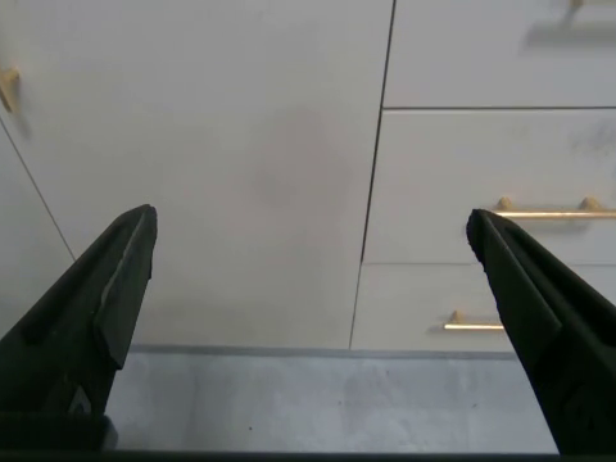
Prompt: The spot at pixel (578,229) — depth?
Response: 20.0in

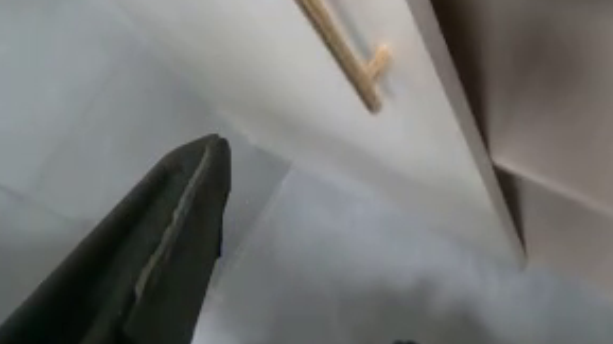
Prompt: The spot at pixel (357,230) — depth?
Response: 40.3in

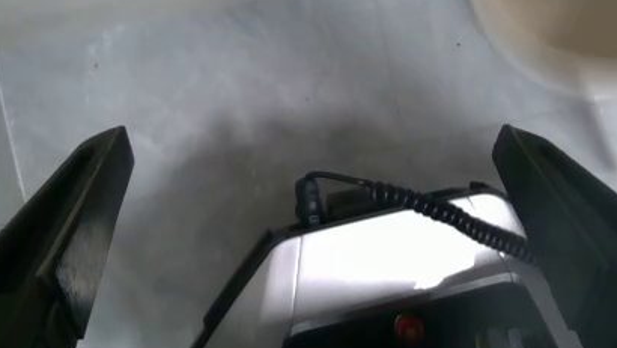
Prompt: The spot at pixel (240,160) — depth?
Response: 26.9in

